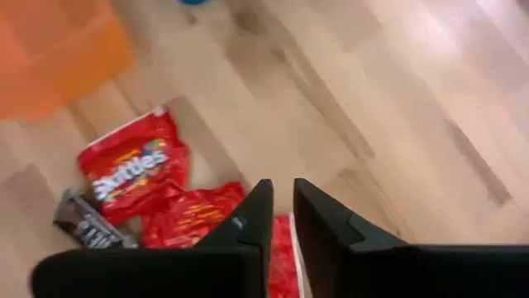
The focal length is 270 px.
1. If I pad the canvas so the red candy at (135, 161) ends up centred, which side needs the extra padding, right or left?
left
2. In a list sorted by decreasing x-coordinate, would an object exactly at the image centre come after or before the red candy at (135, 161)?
before
